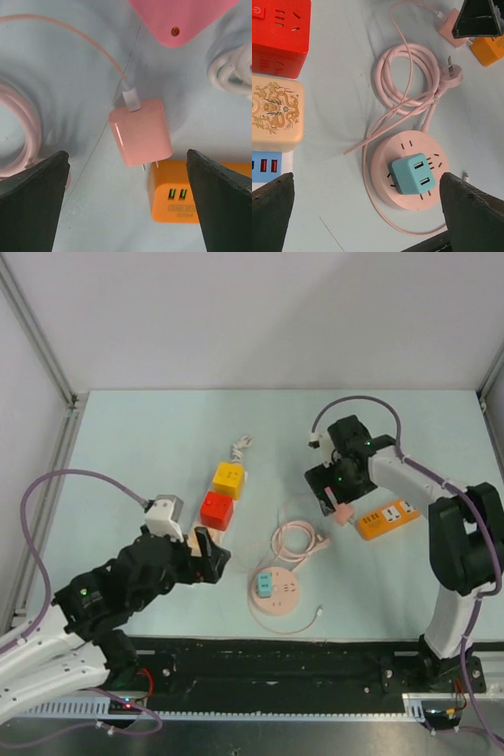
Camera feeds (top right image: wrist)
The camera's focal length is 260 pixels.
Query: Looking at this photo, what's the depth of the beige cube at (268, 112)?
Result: About 21.2 centimetres.
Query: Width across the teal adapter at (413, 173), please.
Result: About 4.5 centimetres.
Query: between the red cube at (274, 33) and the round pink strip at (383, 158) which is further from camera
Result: The round pink strip.
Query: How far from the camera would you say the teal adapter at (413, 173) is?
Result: About 27.0 centimetres.
